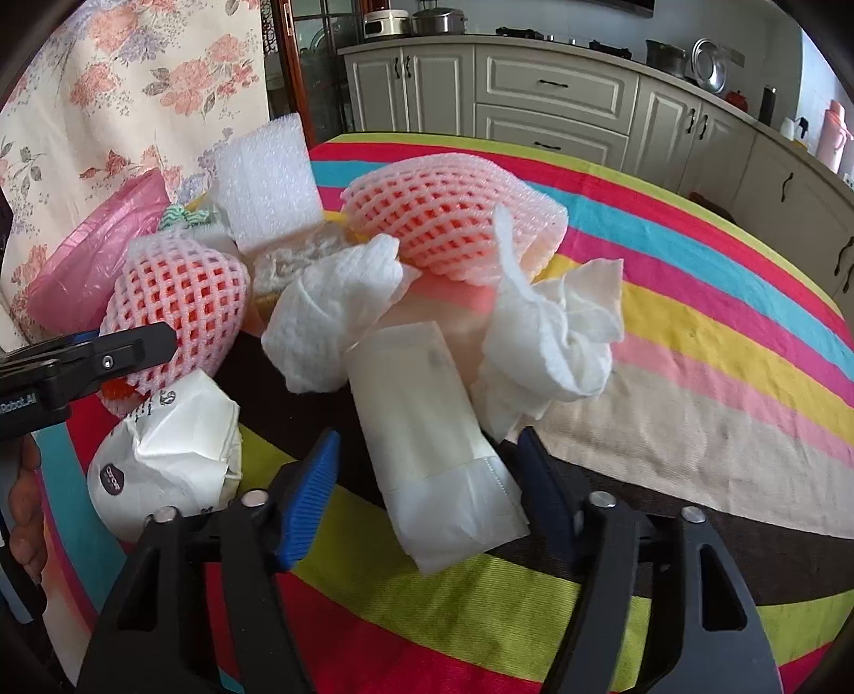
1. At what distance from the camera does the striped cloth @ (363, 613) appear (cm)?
9.0 centimetres
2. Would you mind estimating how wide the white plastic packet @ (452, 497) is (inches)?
1.5 inches
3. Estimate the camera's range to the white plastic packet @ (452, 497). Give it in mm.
91 millimetres
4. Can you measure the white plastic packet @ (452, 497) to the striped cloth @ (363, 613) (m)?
0.060 metres
